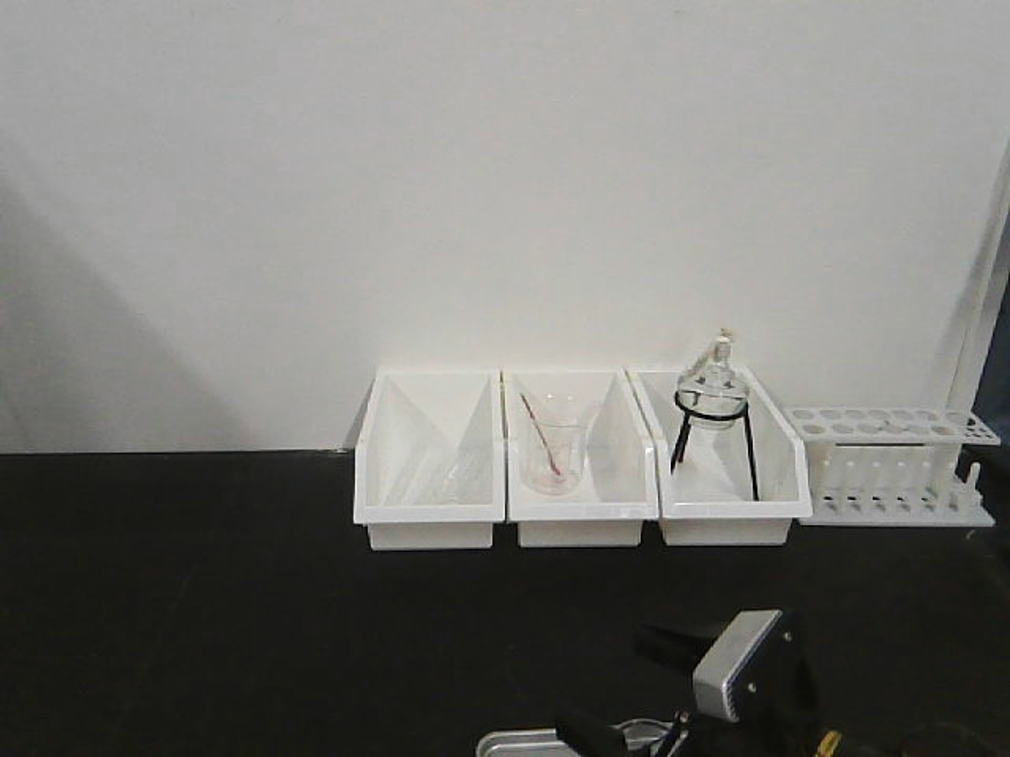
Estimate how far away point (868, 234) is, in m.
0.923
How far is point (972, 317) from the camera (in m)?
0.952
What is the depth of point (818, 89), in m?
0.856
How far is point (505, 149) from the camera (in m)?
0.868
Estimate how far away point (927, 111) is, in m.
0.862
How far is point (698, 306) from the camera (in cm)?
94.7
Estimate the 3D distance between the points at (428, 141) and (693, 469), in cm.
50.5
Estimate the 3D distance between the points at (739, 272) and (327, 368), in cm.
51.7
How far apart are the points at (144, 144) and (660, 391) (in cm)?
66.6
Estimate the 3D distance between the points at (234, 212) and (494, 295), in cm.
31.6
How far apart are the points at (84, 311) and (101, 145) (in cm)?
20.3
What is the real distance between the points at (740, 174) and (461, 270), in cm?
34.1
